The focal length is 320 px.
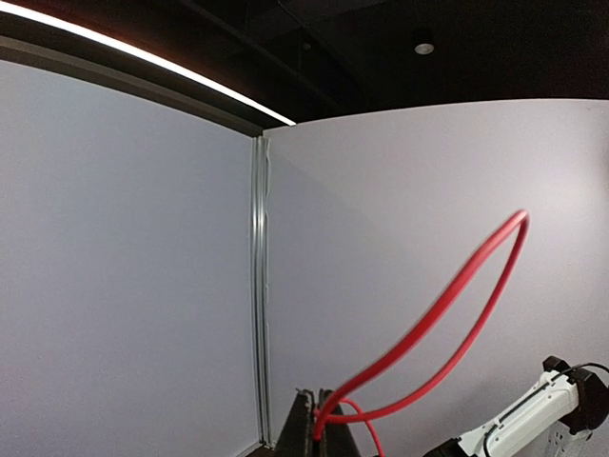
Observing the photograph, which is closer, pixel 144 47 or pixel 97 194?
pixel 97 194

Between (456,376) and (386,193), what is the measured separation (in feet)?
1.497

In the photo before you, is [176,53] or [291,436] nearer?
[291,436]

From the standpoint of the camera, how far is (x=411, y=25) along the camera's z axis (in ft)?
6.788

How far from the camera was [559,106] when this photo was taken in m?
0.519

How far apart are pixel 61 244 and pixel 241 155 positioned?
54.3 centimetres

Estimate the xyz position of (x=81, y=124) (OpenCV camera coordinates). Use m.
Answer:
(-0.433, -0.214, 0.467)

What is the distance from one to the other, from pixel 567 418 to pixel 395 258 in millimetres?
496

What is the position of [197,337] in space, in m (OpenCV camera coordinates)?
(-0.280, 0.241, 0.720)

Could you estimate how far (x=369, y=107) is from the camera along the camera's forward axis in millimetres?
3512

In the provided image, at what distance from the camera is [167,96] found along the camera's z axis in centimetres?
287.5

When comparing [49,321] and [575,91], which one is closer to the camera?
[49,321]

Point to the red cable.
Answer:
(457, 314)

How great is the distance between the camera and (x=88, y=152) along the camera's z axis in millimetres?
489

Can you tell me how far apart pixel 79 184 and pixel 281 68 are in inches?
102.95

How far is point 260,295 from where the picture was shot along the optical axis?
904 millimetres

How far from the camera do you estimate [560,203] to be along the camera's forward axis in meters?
0.531

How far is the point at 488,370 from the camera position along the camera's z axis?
0.594 meters
